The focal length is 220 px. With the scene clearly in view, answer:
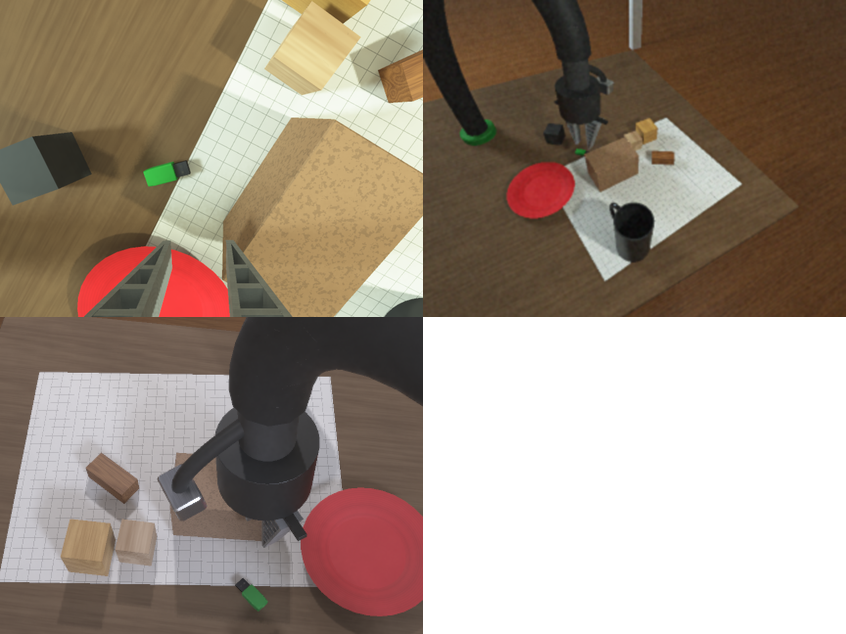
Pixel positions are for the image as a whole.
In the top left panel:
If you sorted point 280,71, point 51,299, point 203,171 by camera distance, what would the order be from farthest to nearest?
point 51,299 > point 203,171 > point 280,71

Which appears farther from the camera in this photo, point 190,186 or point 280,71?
point 190,186

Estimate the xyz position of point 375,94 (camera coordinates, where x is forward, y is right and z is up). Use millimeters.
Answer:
(172, 128, 50)

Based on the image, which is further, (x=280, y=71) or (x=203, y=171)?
(x=203, y=171)

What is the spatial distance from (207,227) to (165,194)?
0.162 ft

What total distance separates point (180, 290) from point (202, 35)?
0.756 ft

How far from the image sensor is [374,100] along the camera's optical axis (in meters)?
0.173

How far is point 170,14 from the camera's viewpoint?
0.559ft

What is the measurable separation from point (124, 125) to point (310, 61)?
0.151 m

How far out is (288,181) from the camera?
0.118 meters

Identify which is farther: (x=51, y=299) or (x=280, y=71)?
(x=51, y=299)

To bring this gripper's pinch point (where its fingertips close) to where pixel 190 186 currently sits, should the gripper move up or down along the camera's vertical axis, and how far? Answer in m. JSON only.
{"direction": "up", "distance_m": 0.028}

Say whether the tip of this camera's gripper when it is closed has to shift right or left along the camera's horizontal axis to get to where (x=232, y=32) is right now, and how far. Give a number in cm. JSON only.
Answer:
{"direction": "right", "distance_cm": 2.3}

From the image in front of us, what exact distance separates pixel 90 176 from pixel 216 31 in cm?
16.6

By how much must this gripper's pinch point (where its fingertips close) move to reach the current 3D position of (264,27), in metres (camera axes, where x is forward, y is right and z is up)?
(0.047, 0.048, 0.153)

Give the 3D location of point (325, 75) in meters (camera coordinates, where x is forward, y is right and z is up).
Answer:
(0.138, 0.071, 0.052)

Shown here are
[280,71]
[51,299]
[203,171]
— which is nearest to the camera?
[280,71]

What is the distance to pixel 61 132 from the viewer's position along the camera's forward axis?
0.639ft

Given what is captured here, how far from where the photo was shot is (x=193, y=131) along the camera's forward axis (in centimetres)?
18.7

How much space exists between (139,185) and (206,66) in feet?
0.388

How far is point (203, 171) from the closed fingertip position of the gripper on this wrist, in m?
0.084

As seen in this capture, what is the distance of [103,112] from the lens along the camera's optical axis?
18.9 centimetres

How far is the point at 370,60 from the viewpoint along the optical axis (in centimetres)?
16.7

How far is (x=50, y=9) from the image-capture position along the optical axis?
0.175 meters

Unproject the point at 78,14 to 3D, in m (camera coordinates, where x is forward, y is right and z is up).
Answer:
(0.175, -0.106, 0.115)

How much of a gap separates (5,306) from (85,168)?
19.2cm

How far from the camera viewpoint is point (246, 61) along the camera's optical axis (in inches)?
6.81
